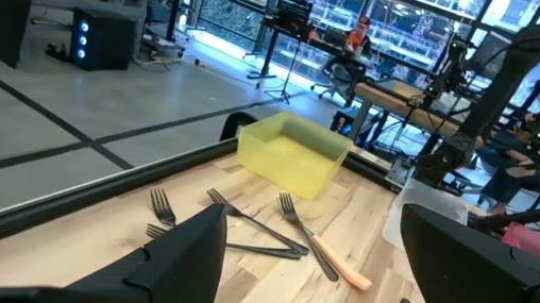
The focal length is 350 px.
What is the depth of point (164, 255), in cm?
7.1
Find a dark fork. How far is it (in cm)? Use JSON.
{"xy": [285, 239], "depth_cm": 50.4}
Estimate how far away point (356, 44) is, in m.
3.970
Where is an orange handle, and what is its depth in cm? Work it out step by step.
Pixel: (356, 279)
Edges: (313, 241), (368, 288)
Span in the image = sqrt((368 - 313)^2 + (288 - 241)^2) = 72 px
Physical span: about 10.1 cm
Distance from the camera = focal length * physical span / span in the image = 350 * 10.1 / 72 = 49.1 cm
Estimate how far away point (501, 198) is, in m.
2.407
